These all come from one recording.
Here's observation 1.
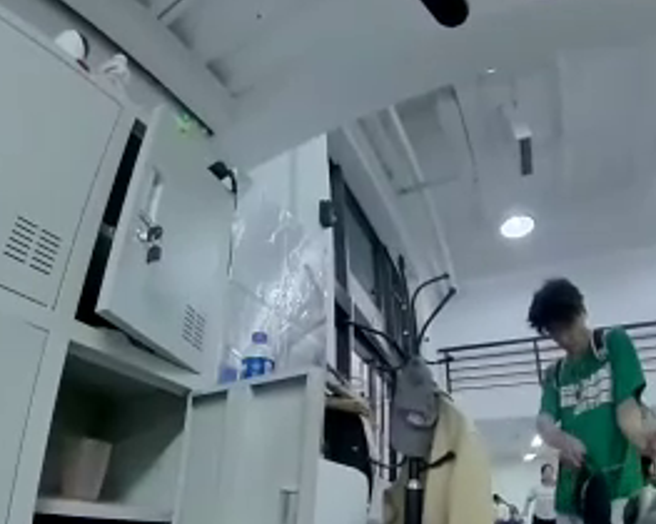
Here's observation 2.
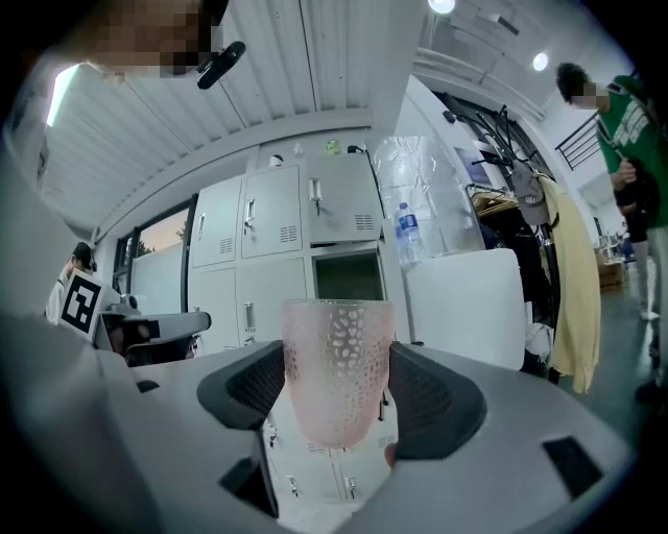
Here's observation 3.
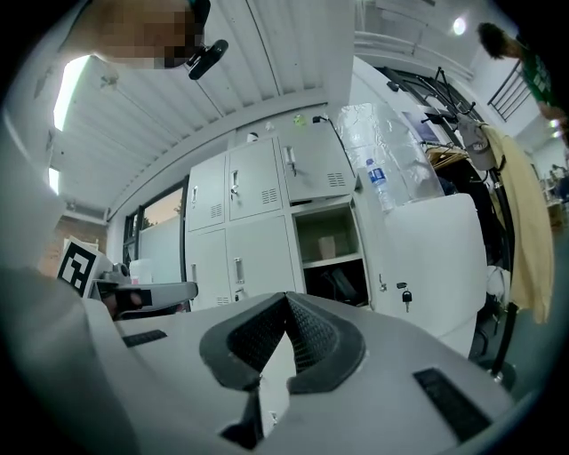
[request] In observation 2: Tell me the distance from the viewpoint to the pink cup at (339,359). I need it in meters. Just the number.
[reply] 0.07
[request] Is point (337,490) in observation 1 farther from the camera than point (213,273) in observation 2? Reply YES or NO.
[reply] YES
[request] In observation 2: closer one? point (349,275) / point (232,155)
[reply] point (349,275)
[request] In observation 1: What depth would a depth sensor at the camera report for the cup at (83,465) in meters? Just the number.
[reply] 0.41
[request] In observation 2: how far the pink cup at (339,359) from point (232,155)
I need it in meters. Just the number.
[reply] 1.93
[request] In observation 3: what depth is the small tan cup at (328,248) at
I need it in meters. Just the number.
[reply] 0.57
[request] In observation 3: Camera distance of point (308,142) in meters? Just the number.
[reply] 0.56
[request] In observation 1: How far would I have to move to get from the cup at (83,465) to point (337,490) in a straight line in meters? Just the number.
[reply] 0.51
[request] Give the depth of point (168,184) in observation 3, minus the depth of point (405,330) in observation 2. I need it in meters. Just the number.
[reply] 1.51
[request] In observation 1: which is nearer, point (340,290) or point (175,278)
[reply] point (175,278)
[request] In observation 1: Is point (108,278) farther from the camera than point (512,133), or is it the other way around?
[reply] point (512,133)
